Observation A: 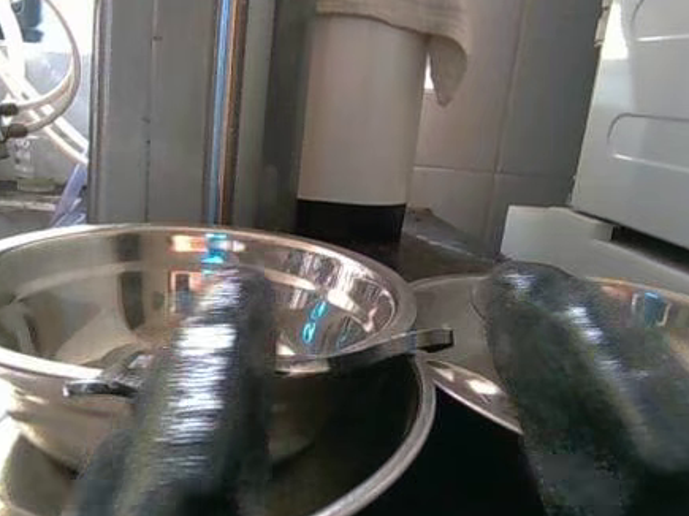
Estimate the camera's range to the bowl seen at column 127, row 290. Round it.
9in.
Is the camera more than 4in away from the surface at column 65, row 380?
Yes.
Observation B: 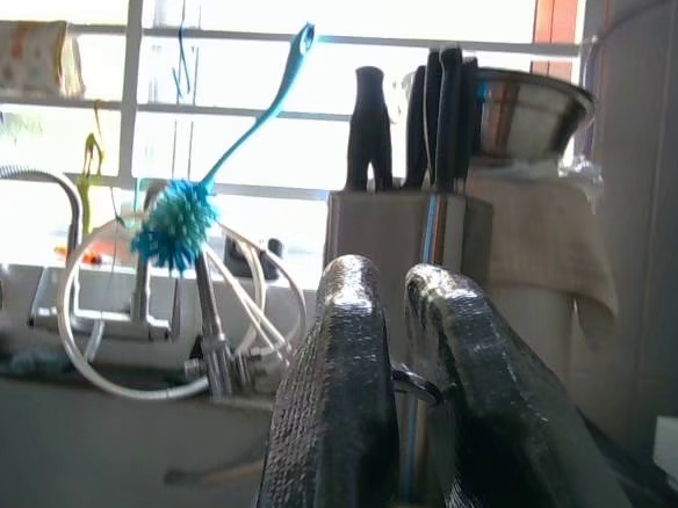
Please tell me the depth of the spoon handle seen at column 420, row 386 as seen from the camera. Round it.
3in.
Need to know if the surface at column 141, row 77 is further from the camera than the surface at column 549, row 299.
Yes.
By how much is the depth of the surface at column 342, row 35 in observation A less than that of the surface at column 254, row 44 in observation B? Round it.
6in.
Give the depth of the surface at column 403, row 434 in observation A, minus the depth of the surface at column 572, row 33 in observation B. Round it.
-17in.
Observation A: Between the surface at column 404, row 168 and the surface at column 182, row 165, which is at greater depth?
The surface at column 404, row 168.
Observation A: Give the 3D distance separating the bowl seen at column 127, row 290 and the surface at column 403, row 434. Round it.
5in.
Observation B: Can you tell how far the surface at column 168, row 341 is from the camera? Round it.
23in.
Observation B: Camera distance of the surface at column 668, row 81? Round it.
22in.
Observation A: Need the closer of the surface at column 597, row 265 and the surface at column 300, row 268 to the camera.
The surface at column 300, row 268.
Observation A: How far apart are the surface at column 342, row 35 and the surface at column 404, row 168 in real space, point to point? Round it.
5in.
